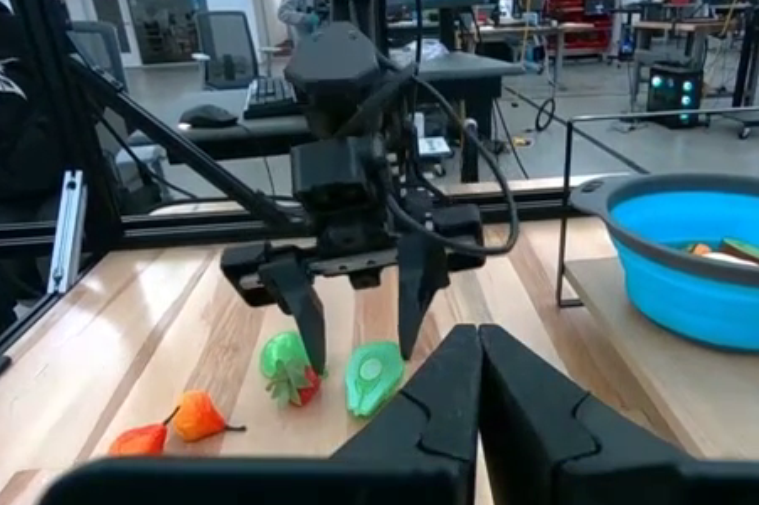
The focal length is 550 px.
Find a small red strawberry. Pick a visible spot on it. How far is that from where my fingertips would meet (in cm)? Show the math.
Where the fingertips would meet: at (482, 347), depth ≈ 10.9 cm
Small red strawberry: at (293, 386), depth ≈ 40.5 cm
Forward = object depth − fingertip depth = 40.5 − 10.9 = 29.6 cm
Right of the fingertips ≈ -11.0 cm
Down from the fingertips ≈ 7.9 cm
Distance = √(forward² + right² + down²) = √(29.6² + (-11.0)² + 7.9²) = 32.6 cm
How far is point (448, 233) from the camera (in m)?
0.377
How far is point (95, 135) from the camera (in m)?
0.652
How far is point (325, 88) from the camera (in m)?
0.361
